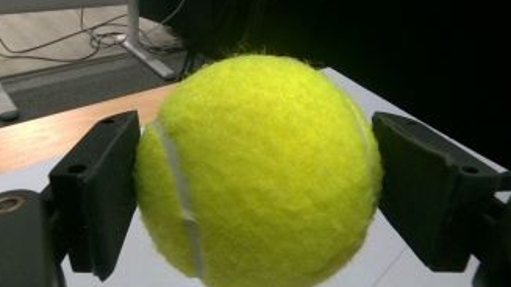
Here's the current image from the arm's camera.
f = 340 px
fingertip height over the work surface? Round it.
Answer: Roughly 19 cm.
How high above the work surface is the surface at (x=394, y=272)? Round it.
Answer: Roughly 0 cm.
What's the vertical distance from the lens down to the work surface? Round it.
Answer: Roughly 25 cm.
